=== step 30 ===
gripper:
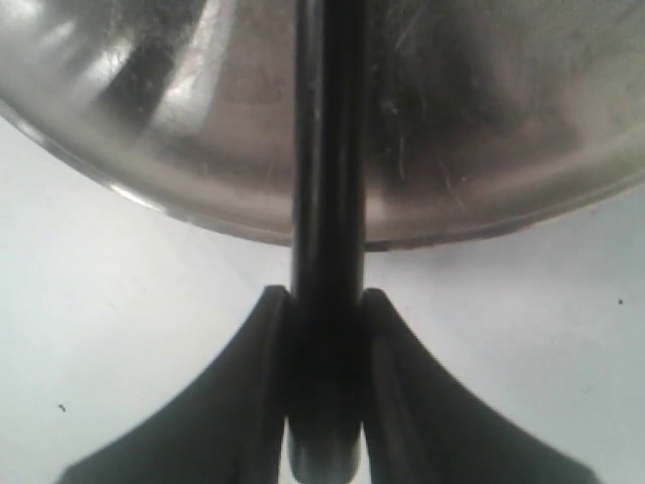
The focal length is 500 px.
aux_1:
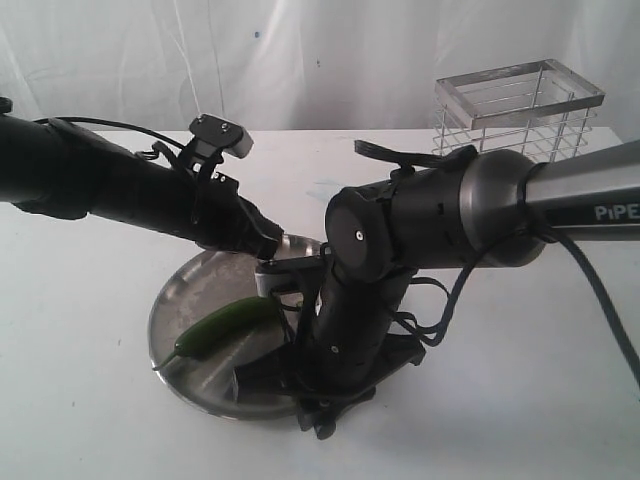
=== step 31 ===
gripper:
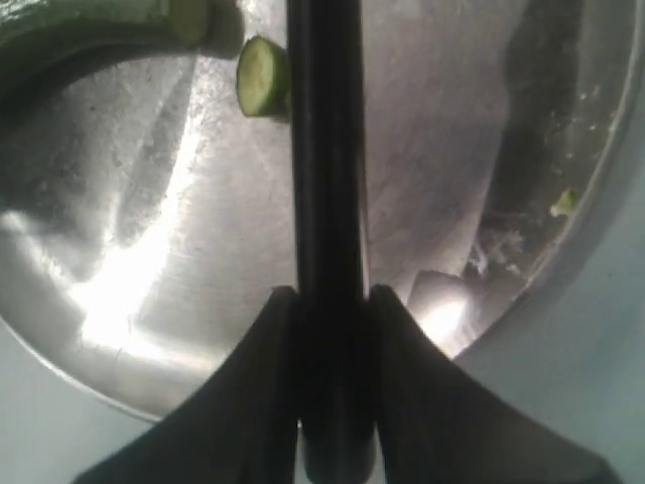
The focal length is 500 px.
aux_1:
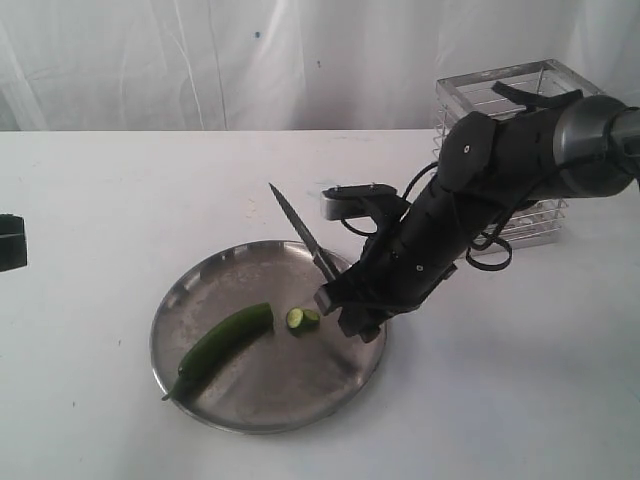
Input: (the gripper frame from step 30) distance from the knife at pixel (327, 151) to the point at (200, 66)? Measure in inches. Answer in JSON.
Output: {"value_in": 1.9}
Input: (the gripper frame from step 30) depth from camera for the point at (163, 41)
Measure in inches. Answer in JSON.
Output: {"value_in": 5.1}
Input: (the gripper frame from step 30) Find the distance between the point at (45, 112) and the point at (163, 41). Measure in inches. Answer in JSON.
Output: {"value_in": 1.7}
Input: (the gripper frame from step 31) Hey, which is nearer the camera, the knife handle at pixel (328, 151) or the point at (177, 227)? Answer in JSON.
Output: {"value": "knife handle at pixel (328, 151)"}
